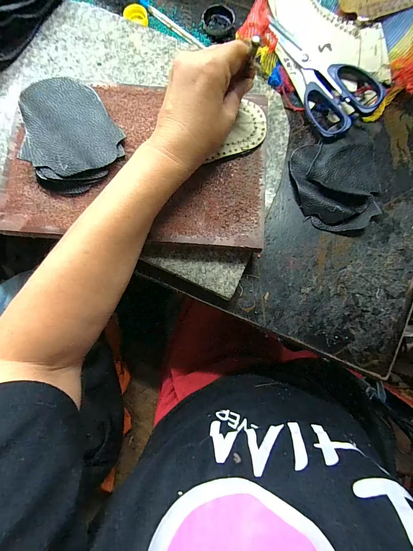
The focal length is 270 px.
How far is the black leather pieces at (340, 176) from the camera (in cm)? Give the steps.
Edges: (349, 132), (348, 231)
Physical size ≈ 12.0 cm
Size in the image = √((349 − 348)² + (231 − 132)²) = 99 px
Distance from the camera = focal length × physical size ÷ size in the image = 270 × 12.0 ÷ 99 = 32.7 cm
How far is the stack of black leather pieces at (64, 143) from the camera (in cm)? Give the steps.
Edges: (66, 77), (66, 195)
Physical size ≈ 12.3 cm
Size in the image = 195 − 77 = 118 px
Distance from the camera = focal length × physical size ÷ size in the image = 270 × 12.3 ÷ 118 = 28.1 cm
